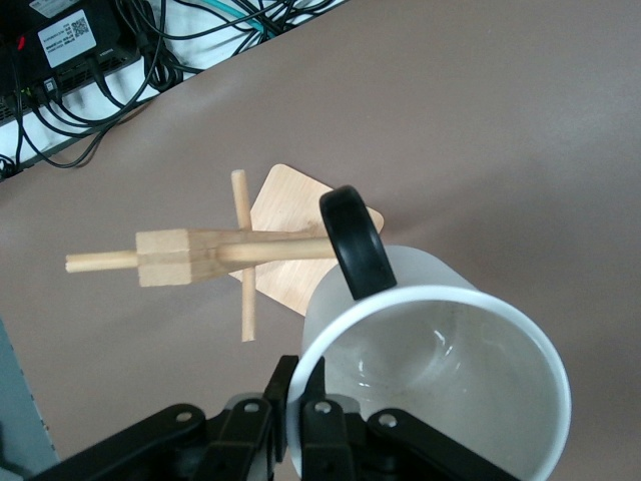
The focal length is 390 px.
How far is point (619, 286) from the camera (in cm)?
45.9
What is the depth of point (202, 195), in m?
0.526
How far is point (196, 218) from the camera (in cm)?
52.8
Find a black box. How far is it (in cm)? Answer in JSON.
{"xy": [70, 40], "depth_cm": 55.0}
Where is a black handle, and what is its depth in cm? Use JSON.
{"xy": [355, 241], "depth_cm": 12.1}
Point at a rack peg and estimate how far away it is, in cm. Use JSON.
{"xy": [270, 250], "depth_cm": 19.7}
